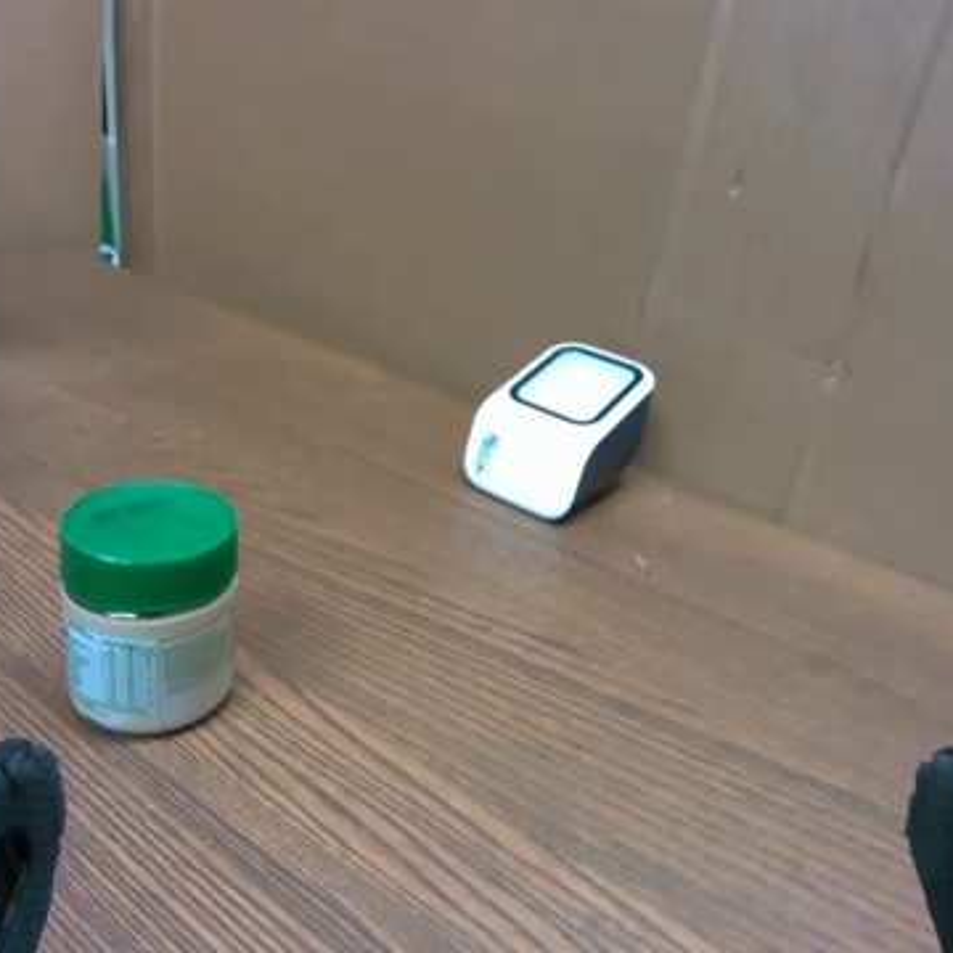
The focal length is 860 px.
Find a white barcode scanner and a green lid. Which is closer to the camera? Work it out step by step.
White barcode scanner: at (557, 424), depth ≈ 56.9 cm
Green lid: at (146, 530), depth ≈ 32.9 cm
Compare the depths: 32.9 < 56.9
Closer: green lid
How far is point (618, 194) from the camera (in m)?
0.648
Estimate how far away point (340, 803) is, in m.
0.332
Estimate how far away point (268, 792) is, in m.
0.330
